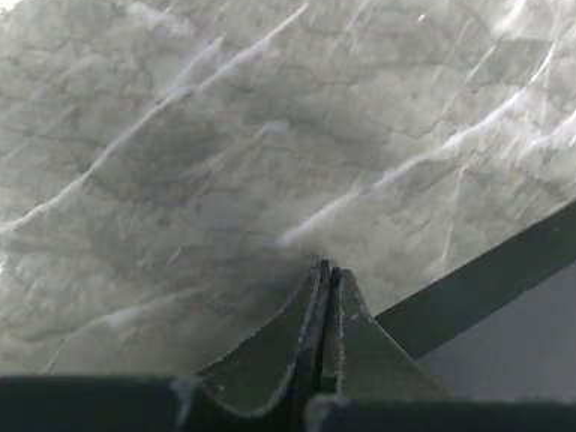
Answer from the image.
Euclidean distance the spot at pixel (416, 266) to the spot at pixel (234, 368) (millimeters) = 91
the spot at pixel (366, 6) distance from lens (millimeters) = 140
the spot at pixel (234, 368) camera range (millimeters) = 85
the spot at pixel (416, 266) z-depth (millimeters) = 164
the spot at pixel (159, 65) camera depth (millimeters) = 129
the spot at pixel (195, 341) distance to camera (millimeters) = 147
